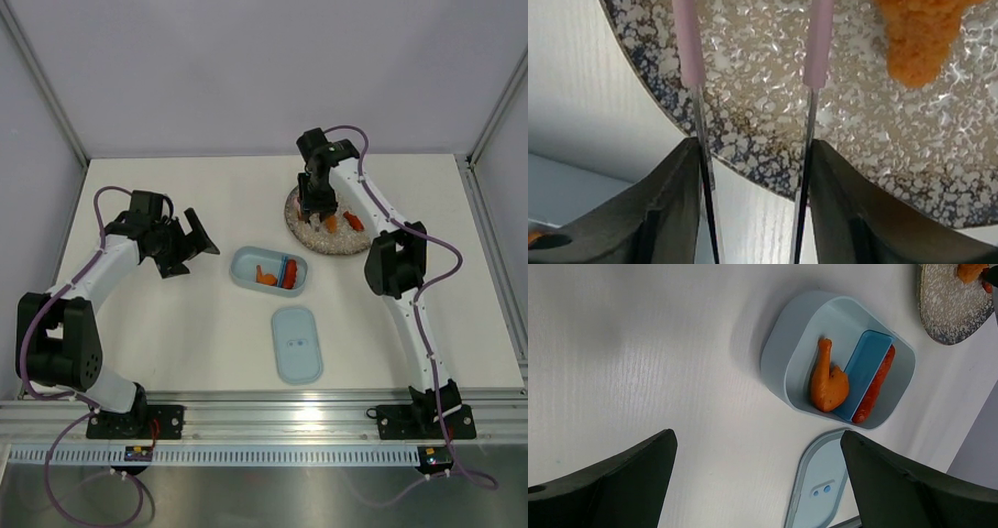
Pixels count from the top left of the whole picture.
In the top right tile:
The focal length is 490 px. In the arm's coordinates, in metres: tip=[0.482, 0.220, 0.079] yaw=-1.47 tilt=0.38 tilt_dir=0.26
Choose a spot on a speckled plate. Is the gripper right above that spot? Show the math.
Speckled plate: at (768, 28)
Where the gripper would land: (764, 62)
Gap right in the picture ≈ 0.002 m
Gap up in the picture ≈ 0.015 m
Picture right, in the arm's axes = (cos(yaw), sin(yaw)) = (cos(-1.47), sin(-1.47)) = (0.101, -0.995)
Picture up, in the arm's axes = (-sin(yaw), cos(yaw)) = (0.995, 0.101)
Move = gap right × picture right + gap up × picture up = 0.002 × (0.101, -0.995) + 0.015 × (0.995, 0.101) = (0.015, 0.000) m
Goal = tip + move = (0.482, 0.220) + (0.015, 0.000) = (0.497, 0.220) m
Distance to move = √(0.015² + 0.000²) = 0.015 m
Lined up (within 0.02 m)? 0.015 < 0.02, so yes
